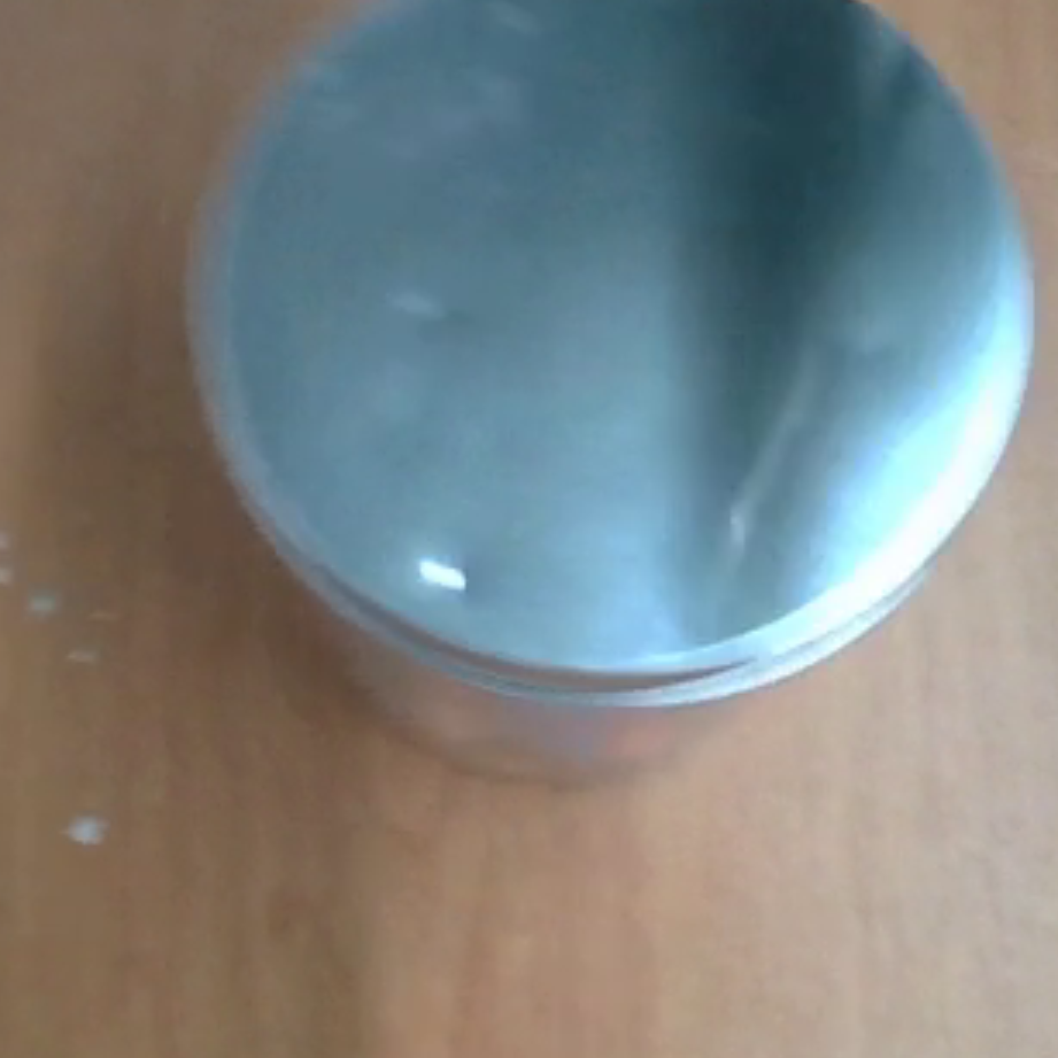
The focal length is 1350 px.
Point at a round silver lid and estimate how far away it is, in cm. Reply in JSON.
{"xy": [611, 267], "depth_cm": 14.0}
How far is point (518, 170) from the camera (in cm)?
14.3
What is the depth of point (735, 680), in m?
0.14
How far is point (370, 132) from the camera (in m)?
0.14
